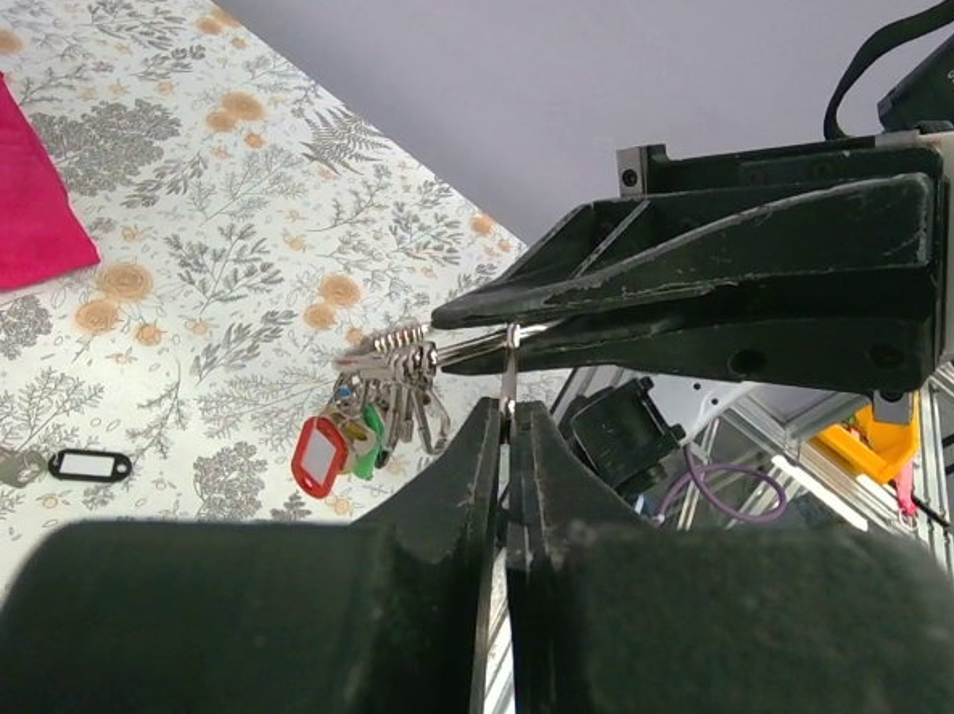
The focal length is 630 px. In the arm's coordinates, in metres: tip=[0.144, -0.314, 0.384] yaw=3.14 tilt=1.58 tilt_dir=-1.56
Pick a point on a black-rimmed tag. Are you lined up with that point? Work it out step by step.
Black-rimmed tag: at (73, 463)
Where the gripper would land if lowered straight down: (237, 698)
Error right in the picture ≈ -0.146 m
Error up in the picture ≈ 0.129 m
Picture right, in the arm's axes = (cos(yaw), sin(yaw)) = (cos(3.14), sin(3.14)) = (-1.000, 0.002)
Picture up, in the arm's axes = (-sin(yaw), cos(yaw)) = (-0.002, -1.000)
Move = error right × picture right + error up × picture up = -0.146 × (-1.000, 0.002) + 0.129 × (-0.002, -1.000) = (0.146, -0.129) m
Goal = tip + move = (0.144, -0.314) + (0.146, -0.129) = (0.290, -0.443) m
Length of the move = √(0.146² + (-0.129)²) = 0.195 m
Lined up (within 0.02 m)? 0.195 ≥ 0.02, so no
